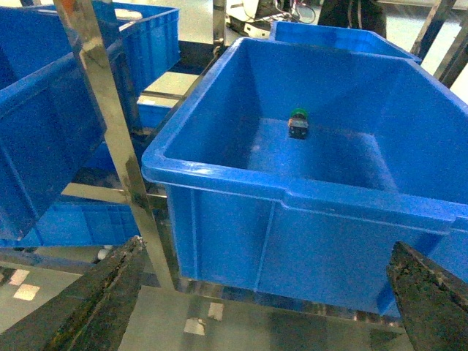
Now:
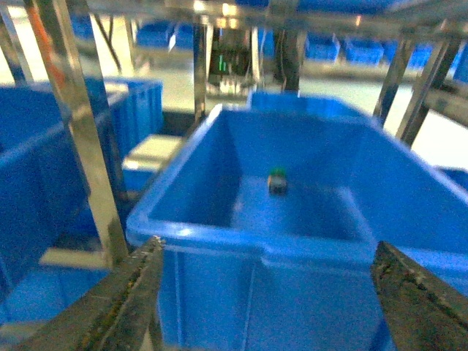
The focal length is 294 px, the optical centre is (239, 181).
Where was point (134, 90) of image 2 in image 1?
[148, 19]
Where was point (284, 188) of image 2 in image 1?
[305, 130]
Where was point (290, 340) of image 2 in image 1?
[303, 280]
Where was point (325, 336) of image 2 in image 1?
[338, 278]
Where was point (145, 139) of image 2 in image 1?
[160, 73]
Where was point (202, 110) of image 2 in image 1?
[222, 42]
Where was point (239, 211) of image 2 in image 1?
[257, 153]
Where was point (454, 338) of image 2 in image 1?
on the gripper
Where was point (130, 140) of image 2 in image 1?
[145, 74]
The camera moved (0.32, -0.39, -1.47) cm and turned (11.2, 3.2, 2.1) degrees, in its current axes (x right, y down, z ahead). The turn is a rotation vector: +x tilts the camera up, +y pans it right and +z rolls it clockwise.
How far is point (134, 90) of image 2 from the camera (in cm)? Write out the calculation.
Same point in image 1: (148, 19)
Lens distortion: small
Corrected for the turn = (148, 19) rotated by (-11.2, -3.2, -2.1) degrees = (133, 89)
Disparity in x = 133 - 134 = -1 px, too small to triangulate
Depth ≈ 80.6 cm
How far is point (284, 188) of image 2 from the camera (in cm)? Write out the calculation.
Same point in image 1: (305, 130)
Lens distortion: small
Corrected for the turn = (305, 130) rotated by (-11.2, -3.2, -2.1) degrees = (286, 186)
Disparity in x = 286 - 284 = 2 px, too small to triangulate
Depth ≈ 65.1 cm
